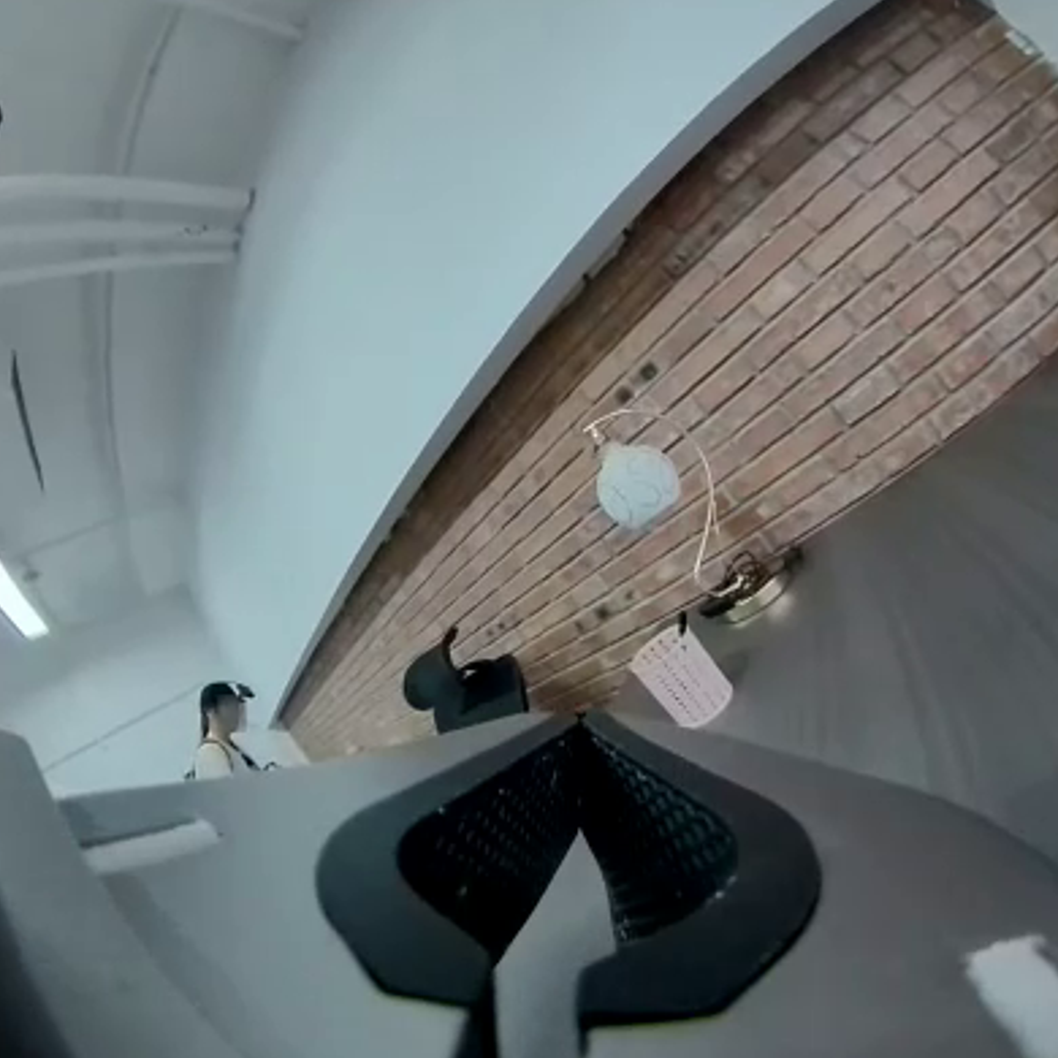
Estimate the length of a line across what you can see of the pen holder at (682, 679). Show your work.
Physical size ~ 8.5 cm
Opposite edges: (656, 701), (710, 655)
Apparent size = sqrt((710 - 656)**2 + (701 - 655)**2) = 71 px
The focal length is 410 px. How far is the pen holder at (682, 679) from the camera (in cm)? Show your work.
Depth = focal length * physical size / apparent size = 410 * 8.5 / 71 = 49.1 cm
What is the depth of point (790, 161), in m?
0.54
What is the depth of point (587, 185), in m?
0.58
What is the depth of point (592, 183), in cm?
57.9
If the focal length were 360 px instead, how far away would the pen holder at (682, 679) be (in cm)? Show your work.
Depth = focal length * physical size / apparent size = 360 * 8.5 / 71 = 43.1 cm
